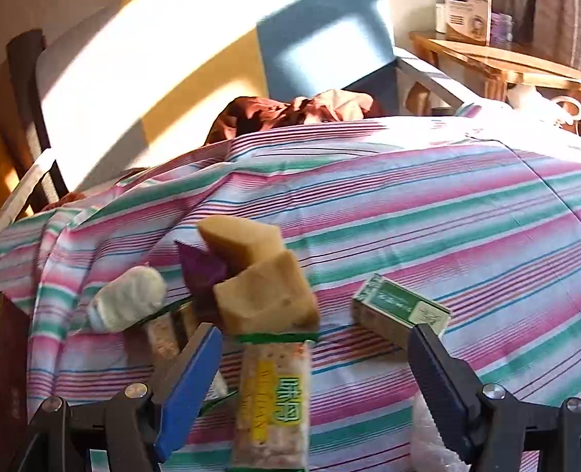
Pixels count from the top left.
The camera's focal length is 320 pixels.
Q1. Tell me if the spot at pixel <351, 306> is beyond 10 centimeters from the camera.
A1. Yes

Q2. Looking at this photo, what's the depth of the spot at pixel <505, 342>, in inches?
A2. Approx. 7.7 inches

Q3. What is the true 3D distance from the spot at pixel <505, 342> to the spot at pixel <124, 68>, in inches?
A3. Approx. 39.7 inches

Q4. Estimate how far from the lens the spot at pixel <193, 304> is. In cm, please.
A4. Approx. 25.1 centimeters

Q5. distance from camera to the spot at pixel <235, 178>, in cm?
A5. Approx. 36.5 centimeters

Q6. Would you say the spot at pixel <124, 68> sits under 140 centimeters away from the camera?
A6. Yes

